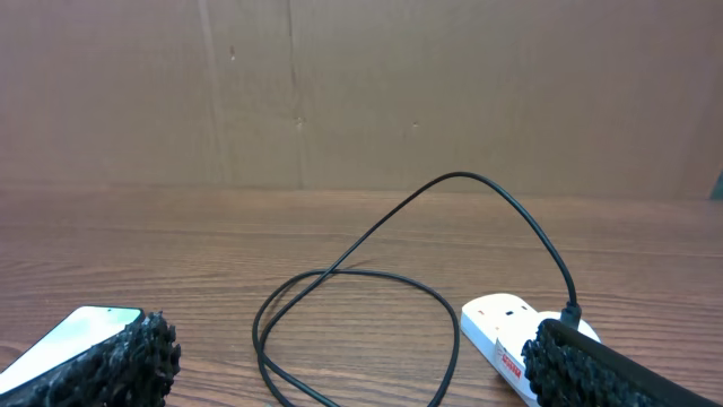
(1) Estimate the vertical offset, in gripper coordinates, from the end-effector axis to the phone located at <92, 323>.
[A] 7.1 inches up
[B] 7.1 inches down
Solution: [B] 7.1 inches down
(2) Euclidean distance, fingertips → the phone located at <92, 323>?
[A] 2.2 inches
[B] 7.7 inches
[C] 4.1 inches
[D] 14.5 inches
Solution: [D] 14.5 inches
